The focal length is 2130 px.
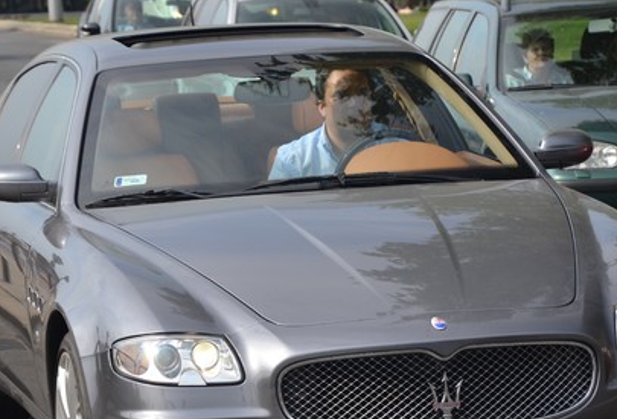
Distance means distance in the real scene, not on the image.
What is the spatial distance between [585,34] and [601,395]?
8314 millimetres

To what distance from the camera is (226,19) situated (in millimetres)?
19375

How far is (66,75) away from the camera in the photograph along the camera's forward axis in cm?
757

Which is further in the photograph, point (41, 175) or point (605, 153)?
point (605, 153)

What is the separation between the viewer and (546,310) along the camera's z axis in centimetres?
572

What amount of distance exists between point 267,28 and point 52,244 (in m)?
1.54

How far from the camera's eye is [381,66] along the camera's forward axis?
749 cm

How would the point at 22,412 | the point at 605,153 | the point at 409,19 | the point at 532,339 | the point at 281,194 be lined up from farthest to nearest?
1. the point at 409,19
2. the point at 605,153
3. the point at 22,412
4. the point at 281,194
5. the point at 532,339

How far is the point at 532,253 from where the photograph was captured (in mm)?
6041

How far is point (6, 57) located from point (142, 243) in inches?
1587

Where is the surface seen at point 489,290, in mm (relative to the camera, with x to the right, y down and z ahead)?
(492, 219, 5778)

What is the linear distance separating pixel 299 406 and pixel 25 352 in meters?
1.54

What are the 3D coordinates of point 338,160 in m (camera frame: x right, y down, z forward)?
(0.10, -0.16, 7.07)

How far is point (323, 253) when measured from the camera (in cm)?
601

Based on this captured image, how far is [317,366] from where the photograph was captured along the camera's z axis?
559 cm

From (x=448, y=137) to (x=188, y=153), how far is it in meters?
0.92

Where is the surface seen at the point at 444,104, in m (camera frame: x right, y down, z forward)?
(0.47, -0.37, 7.44)

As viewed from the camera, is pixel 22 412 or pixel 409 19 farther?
pixel 409 19

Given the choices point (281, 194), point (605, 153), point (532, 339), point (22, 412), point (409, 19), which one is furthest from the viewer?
point (409, 19)

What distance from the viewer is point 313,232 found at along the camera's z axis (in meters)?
6.20

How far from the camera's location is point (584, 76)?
13578mm

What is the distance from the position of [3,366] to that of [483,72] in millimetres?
6977

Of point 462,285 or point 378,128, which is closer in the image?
point 462,285
